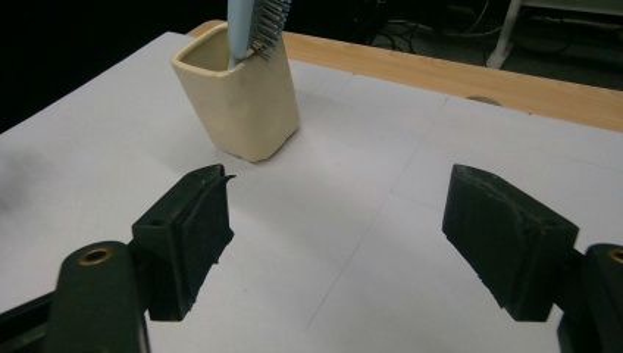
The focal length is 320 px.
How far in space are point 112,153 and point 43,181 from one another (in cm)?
8.0

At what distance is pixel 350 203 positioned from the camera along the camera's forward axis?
0.919ft

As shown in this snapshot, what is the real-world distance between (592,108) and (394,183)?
0.791ft

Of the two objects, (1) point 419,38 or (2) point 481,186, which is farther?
(1) point 419,38

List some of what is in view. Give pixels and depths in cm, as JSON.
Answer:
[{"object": "cup", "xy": [238, 99], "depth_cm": 26.5}]

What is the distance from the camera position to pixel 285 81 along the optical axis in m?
0.297

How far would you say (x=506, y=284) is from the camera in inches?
2.96

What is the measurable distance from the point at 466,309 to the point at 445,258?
0.123ft

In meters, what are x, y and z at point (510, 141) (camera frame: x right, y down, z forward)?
(0.187, -0.032, 0.298)

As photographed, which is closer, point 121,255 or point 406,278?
point 121,255

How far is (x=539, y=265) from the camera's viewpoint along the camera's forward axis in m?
0.068

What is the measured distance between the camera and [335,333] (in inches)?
8.43

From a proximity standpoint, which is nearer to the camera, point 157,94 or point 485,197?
point 485,197

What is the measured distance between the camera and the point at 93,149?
39.0cm

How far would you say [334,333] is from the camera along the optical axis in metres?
0.214

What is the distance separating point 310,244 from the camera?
0.852 ft

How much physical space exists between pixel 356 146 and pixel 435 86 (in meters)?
0.158

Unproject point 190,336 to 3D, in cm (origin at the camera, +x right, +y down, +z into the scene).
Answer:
(-8.6, 11.4, 22.7)
